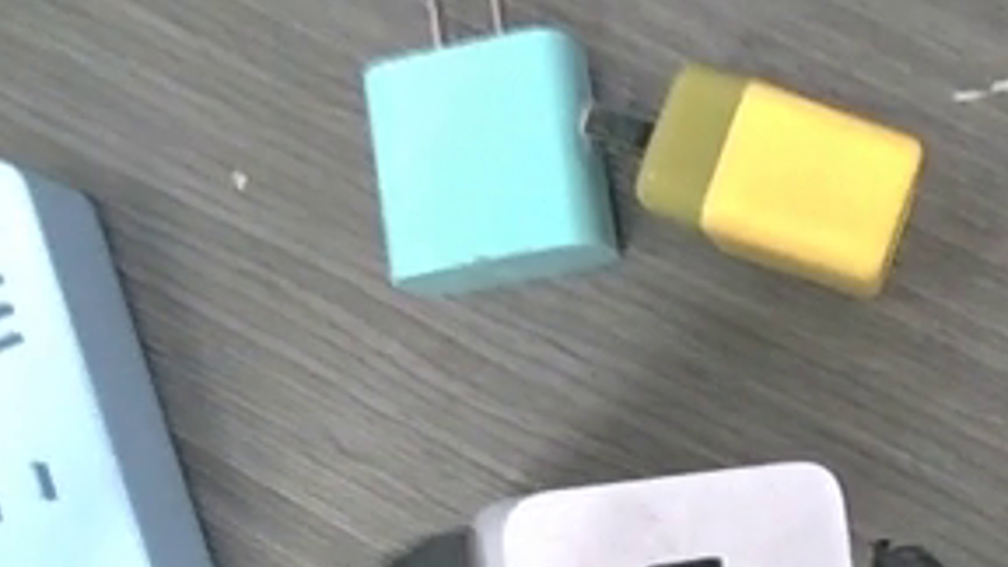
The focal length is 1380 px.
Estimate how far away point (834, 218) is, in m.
0.228
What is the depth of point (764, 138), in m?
0.230
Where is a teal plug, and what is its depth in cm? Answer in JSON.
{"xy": [488, 166], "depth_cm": 25.1}
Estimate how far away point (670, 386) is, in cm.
27.3
